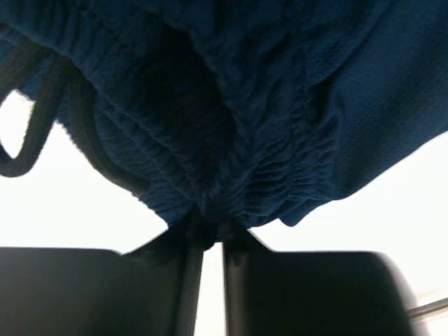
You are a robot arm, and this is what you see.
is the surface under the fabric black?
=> no, it's white
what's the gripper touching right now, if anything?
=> looks like the edge of the garment
What is the Euclidean distance from the gripper fingertips to the gathered elastic waistband at (x=231, y=175) (meters)? Format: JSON
=> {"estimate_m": 0.060}
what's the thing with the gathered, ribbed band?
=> It's a piece of clothing with an elastic waistband, probably shorts or pants.
